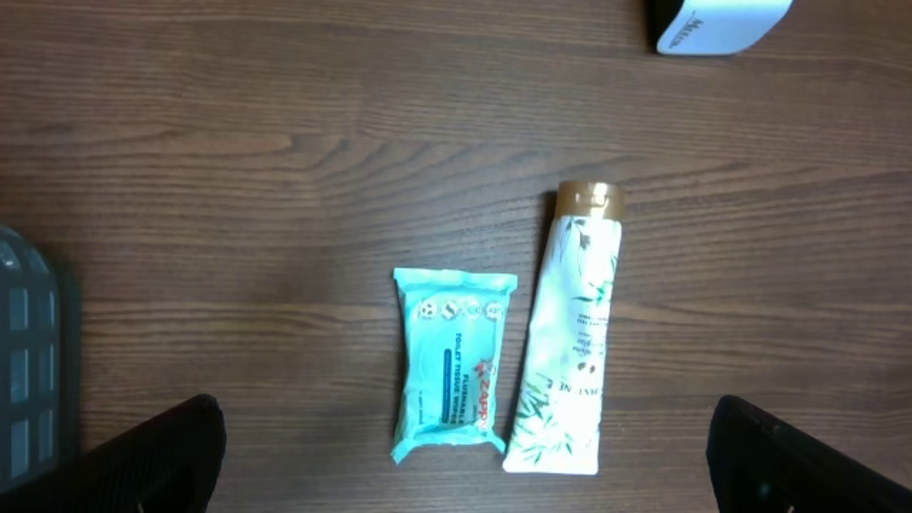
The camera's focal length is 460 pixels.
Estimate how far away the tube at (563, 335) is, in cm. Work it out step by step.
True size ≈ 20.6 cm
Edges: (550, 472), (578, 182)
Apparent size = √((578 - 550)² + (472 - 182)²) = 291 px
Distance from the camera = focal length · true size / apparent size = 460 · 20.6 / 291 = 32.6 cm
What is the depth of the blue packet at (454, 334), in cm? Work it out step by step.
True size ≈ 11.6 cm
Edges: (453, 444), (455, 271)
Apparent size = √((455 - 453)² + (444 - 271)²) = 173 px
Distance from the camera = focal length · true size / apparent size = 460 · 11.6 / 173 = 30.8 cm
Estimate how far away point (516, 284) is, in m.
0.33
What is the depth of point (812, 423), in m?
0.38
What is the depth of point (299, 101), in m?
0.34
